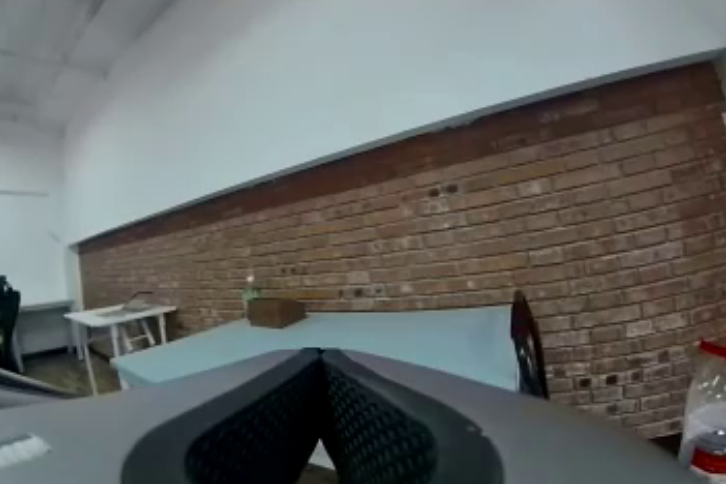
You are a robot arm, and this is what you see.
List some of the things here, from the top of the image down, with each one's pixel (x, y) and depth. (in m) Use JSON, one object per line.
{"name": "brown cardboard box", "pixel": [271, 313], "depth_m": 1.209}
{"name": "white table", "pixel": [114, 319], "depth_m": 1.743}
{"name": "black chair", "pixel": [526, 338], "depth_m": 0.525}
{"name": "white table", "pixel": [474, 344], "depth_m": 0.716}

